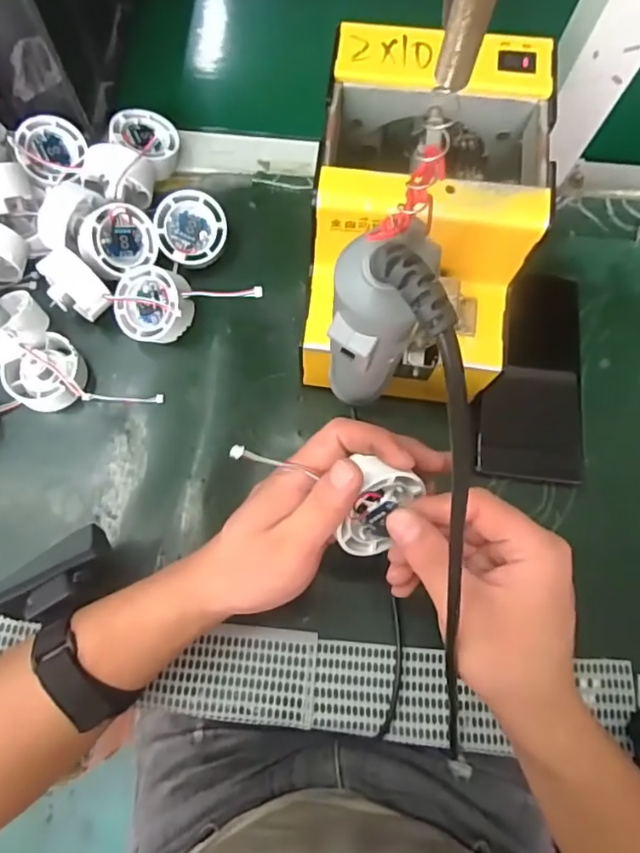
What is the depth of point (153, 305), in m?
0.41
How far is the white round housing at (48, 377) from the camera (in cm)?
41.4
